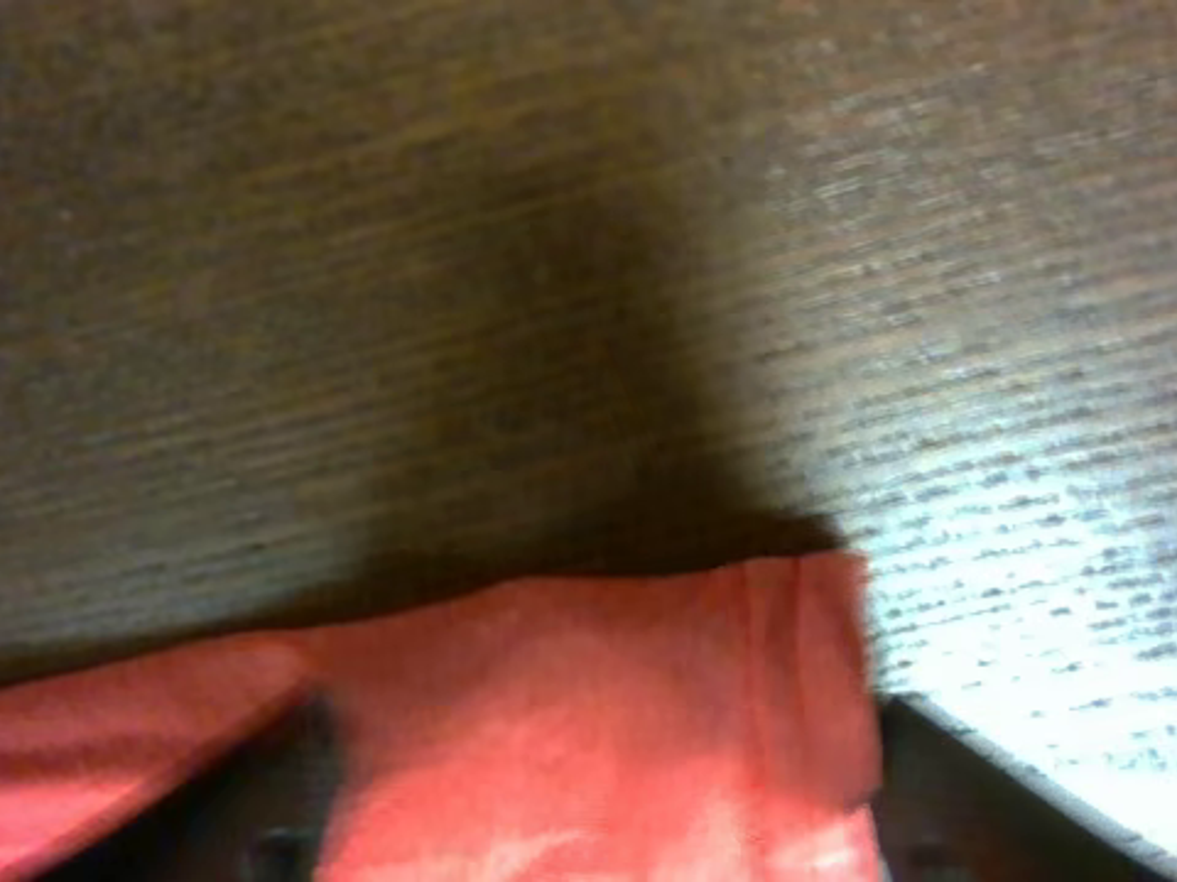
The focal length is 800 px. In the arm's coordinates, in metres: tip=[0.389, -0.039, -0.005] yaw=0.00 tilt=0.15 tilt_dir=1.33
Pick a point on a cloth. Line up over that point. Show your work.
Cloth: at (604, 726)
Spot straight below the gripper: (599, 729)
Offset right in the picture ≈ 0.001 m
Offset up in the picture ≈ 0.003 m
Picture right, in the arm's axes = (cos(yaw), sin(yaw)) = (cos(0.00), sin(0.00)) = (1.000, 0.000)
Picture up, in the arm's axes = (-sin(yaw), cos(yaw)) = (0.000, 1.000)
Move = offset right × picture right + offset up × picture up = 0.001 × (1.000, 0.000) + 0.003 × (0.000, 1.000) = (0.001, 0.003) m
Target = tip + move = (0.389, -0.039) + (0.001, 0.003) = (0.390, -0.036) m
Length of the move = √(0.001² + 0.003²) = 0.003 m
Lined up before the move (within 0.02 m)? 0.003 < 0.02, so yes
